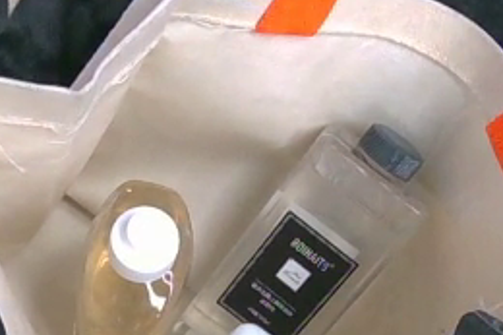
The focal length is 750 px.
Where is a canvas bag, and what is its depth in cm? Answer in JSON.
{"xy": [217, 78], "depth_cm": 36.9}
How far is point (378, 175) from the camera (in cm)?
41.5
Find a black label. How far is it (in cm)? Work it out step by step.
Position in the image: (291, 279)
Endpoints: (253, 257), (319, 308)
Size in pixels = sqrt((319 - 253)**2 + (308 - 257)**2) = 83 px
True size ~ 4.8 cm
Distance from the camera = focal length * true size / size in pixels = 750 * 4.8 / 83 = 43.4 cm
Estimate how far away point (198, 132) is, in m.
0.410
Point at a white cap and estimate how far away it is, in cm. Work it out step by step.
Position in the image: (144, 246)
Endpoints: (145, 206), (145, 281)
Size in pixels = 281 - 206 = 75 px
True size ~ 3.3 cm
Distance from the camera = focal length * true size / size in pixels = 750 * 3.3 / 75 = 33.0 cm
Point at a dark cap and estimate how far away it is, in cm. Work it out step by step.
Position in the image: (384, 146)
Endpoints: (364, 134), (417, 169)
Size in pixels = sqrt((417 - 364)**2 + (169 - 134)**2) = 64 px
True size ~ 3.5 cm
Distance from the camera = focal length * true size / size in pixels = 750 * 3.5 / 64 = 41.0 cm
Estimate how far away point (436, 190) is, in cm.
41.2
